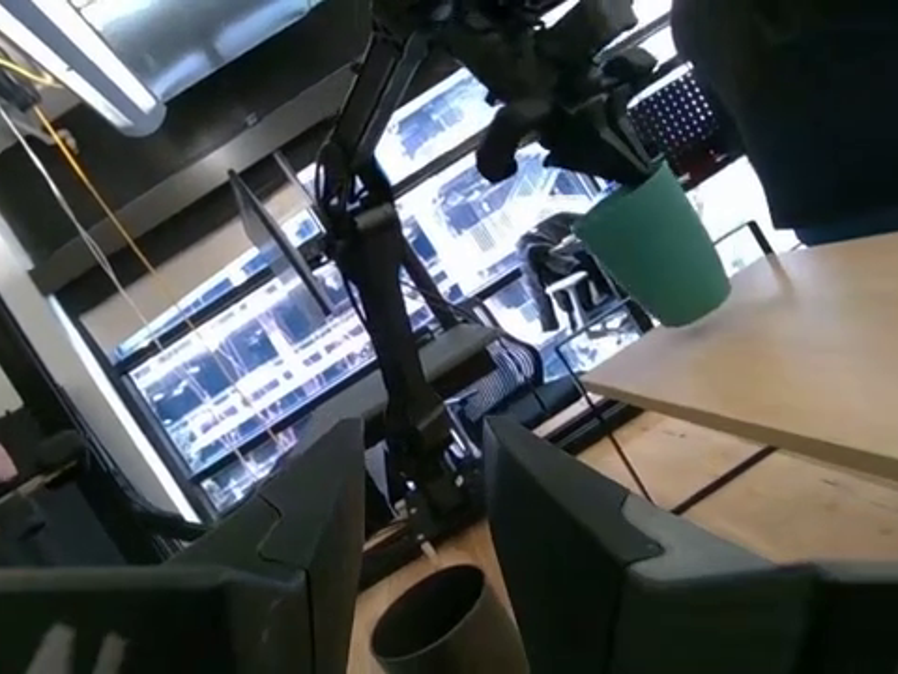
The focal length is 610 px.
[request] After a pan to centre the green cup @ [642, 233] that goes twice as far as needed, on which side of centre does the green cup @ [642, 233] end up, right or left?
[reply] left
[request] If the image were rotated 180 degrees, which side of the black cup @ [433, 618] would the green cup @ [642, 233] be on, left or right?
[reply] left
